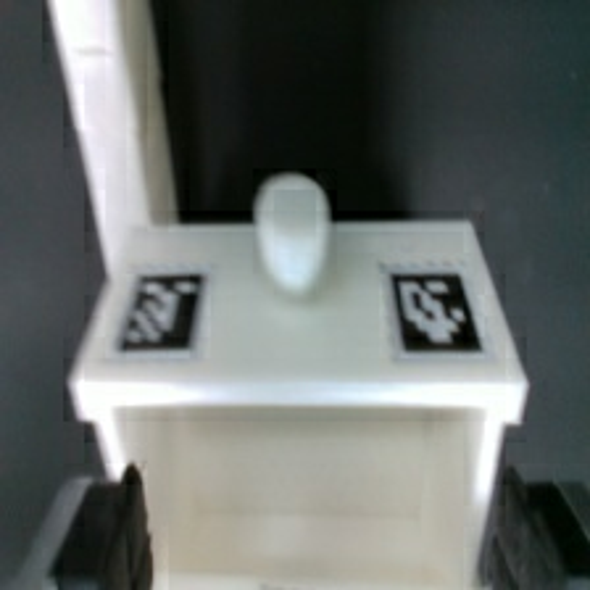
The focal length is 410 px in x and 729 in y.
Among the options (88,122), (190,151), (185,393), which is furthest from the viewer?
(190,151)

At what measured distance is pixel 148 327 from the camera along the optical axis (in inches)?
4.49

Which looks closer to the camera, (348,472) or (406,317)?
(406,317)

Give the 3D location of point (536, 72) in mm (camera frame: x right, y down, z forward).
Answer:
(95, -49, 167)

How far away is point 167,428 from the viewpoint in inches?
5.89

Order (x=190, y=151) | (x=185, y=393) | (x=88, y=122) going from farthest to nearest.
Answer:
1. (x=190, y=151)
2. (x=88, y=122)
3. (x=185, y=393)

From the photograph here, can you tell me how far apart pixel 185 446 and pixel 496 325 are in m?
0.114

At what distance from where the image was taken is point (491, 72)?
0.548 feet

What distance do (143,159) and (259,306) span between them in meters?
0.068

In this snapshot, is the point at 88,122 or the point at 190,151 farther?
the point at 190,151

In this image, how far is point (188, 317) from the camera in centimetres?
11.5

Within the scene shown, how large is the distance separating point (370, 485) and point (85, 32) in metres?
0.137

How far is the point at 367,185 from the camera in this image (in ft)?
0.605

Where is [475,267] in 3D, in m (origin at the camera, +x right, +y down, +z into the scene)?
(0.051, -0.004, 0.121)

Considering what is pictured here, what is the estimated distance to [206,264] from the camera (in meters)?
0.126

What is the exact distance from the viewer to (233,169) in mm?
183

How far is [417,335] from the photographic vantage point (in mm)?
108

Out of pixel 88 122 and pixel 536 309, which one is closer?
pixel 88 122

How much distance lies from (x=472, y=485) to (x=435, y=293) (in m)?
0.031

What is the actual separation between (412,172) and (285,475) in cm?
9.1

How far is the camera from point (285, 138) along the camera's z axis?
178mm

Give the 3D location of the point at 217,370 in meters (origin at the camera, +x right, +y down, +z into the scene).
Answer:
(-0.021, 0.011, 0.105)

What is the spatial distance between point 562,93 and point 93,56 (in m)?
0.178
